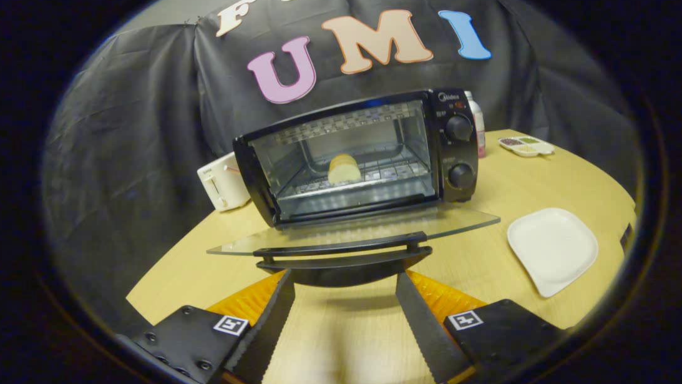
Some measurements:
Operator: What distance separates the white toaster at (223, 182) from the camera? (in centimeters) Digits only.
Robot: 50.4
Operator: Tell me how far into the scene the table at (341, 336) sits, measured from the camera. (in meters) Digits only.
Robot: 0.153
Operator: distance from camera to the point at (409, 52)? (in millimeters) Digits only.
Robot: 527
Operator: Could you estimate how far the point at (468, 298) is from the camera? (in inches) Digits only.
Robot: 3.2
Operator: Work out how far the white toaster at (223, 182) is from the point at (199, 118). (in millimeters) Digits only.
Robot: 581
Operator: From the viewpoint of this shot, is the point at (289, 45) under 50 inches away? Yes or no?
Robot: Yes.
